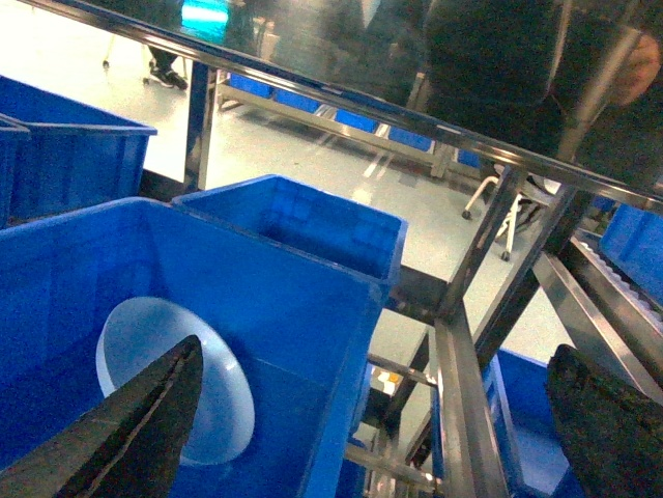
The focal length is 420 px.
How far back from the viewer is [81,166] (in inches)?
31.94

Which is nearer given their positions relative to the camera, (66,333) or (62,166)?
(66,333)

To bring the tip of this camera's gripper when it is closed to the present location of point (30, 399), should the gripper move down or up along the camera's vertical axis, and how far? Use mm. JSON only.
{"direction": "down", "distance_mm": 112}

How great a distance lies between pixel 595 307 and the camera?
1.960ft

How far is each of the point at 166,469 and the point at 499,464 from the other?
1.621 feet

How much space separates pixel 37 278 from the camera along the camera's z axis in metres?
0.38

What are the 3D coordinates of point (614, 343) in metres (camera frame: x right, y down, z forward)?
(0.336, 0.105, 0.501)

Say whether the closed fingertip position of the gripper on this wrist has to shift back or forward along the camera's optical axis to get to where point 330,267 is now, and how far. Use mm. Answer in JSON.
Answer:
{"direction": "forward", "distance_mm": 398}

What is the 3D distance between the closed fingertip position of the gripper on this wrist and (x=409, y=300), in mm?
856

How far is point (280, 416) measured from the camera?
1.572ft

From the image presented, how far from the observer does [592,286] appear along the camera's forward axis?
0.68 meters

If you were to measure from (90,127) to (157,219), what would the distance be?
1.411ft

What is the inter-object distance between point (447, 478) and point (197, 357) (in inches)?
19.08

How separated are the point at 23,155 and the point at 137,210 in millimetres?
343

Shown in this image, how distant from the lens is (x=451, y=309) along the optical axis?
0.90m

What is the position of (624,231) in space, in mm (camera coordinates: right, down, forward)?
(581, -52, 838)

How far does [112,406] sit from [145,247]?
48.7 centimetres

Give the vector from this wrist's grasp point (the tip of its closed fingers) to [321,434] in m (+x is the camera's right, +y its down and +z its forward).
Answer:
(-0.020, 0.090, 0.162)

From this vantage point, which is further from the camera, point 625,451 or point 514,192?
point 514,192

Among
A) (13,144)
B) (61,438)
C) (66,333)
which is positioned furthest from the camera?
(13,144)

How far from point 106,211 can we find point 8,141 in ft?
1.09

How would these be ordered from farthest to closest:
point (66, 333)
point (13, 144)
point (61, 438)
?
point (13, 144) → point (66, 333) → point (61, 438)

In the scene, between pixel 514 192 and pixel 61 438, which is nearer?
pixel 61 438

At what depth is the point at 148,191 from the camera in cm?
101.5

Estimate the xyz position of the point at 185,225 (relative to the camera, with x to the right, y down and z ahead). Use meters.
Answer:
(-0.185, -0.039, 0.502)

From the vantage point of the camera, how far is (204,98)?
880mm

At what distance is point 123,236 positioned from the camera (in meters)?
0.48
